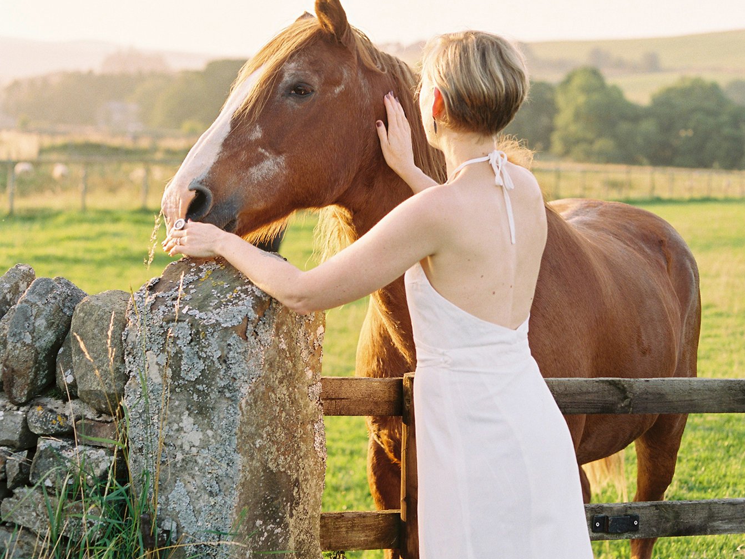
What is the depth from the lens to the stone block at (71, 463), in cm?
272.3
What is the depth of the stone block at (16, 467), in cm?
281.4
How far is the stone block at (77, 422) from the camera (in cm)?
282.0
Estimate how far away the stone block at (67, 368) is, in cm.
284.8
